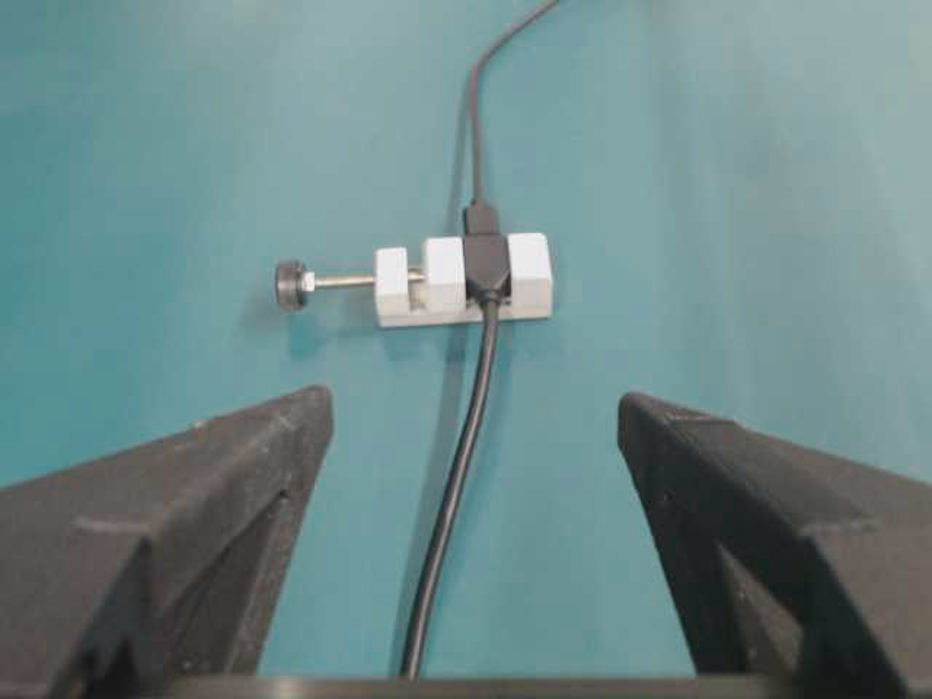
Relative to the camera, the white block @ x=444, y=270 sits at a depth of 13.3 inches.
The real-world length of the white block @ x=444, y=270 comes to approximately 1.1 inches.
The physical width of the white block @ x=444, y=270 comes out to 0.5 inches.
